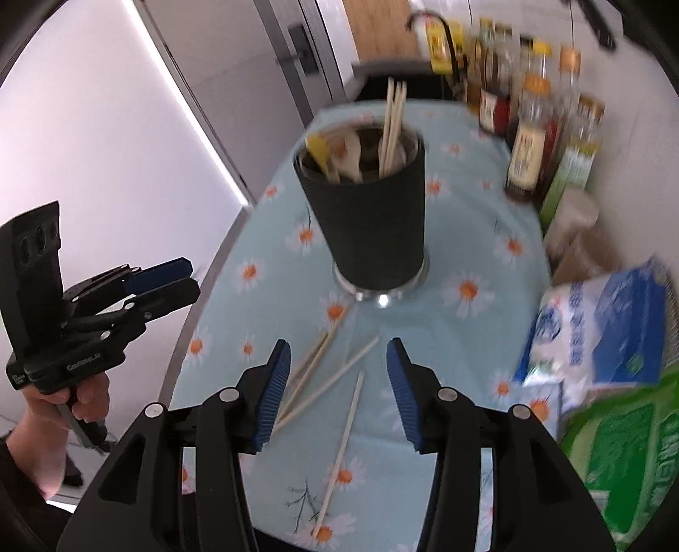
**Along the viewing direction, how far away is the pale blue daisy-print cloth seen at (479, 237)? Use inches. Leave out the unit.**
11.7

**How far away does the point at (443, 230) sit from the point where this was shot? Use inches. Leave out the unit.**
12.5

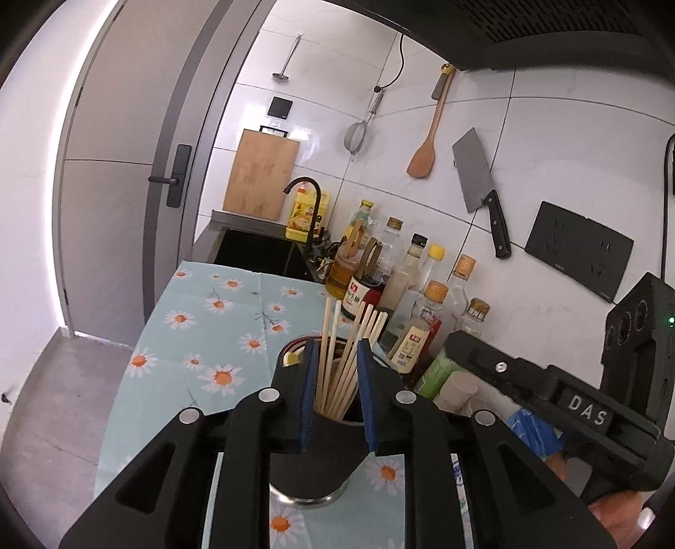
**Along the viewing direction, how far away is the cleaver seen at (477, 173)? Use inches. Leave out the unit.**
16.7

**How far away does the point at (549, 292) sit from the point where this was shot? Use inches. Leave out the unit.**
11.3

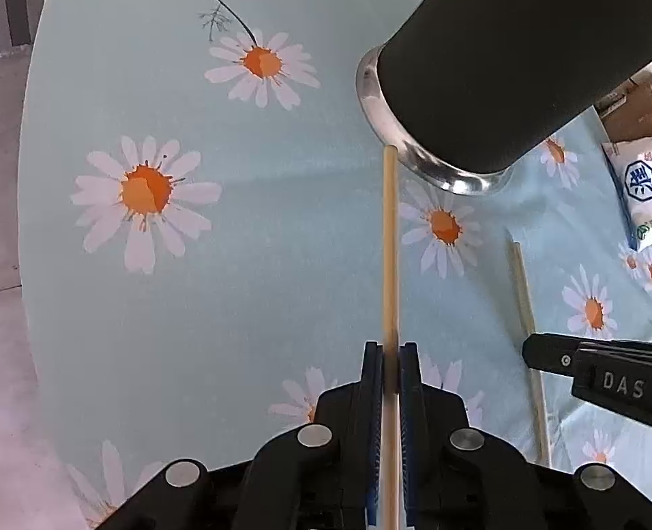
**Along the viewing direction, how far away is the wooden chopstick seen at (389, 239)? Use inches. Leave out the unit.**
5.4

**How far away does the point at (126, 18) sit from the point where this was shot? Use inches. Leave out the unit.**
7.3

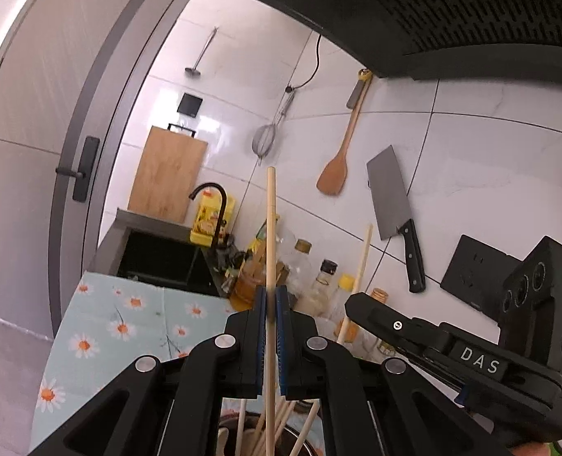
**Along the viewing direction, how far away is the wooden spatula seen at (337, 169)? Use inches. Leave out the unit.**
24.1

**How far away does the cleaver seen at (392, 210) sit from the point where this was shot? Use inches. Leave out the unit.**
17.4

